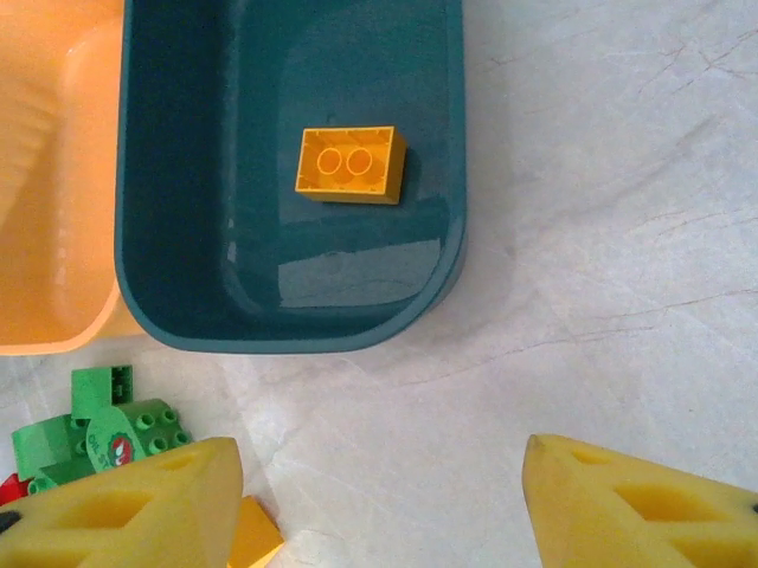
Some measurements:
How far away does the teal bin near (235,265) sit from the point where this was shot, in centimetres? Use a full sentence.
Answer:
The estimated depth of the teal bin near (235,265) from the camera is 26.0 cm.
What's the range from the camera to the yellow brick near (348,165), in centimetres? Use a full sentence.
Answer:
The camera is separated from the yellow brick near (348,165) by 21.8 cm.
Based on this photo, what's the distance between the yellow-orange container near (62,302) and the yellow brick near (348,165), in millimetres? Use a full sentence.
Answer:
The yellow brick near (348,165) lies at a distance from the yellow-orange container near (62,302) of about 239 mm.
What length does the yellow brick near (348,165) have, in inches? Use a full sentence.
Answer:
Taking its longest dimension, the yellow brick near (348,165) measures about 2.0 in.
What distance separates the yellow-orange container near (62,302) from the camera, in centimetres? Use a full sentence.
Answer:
The estimated depth of the yellow-orange container near (62,302) from the camera is 32.1 cm.
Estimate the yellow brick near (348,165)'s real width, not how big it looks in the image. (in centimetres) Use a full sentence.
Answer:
The real width of the yellow brick near (348,165) is roughly 3.4 cm.
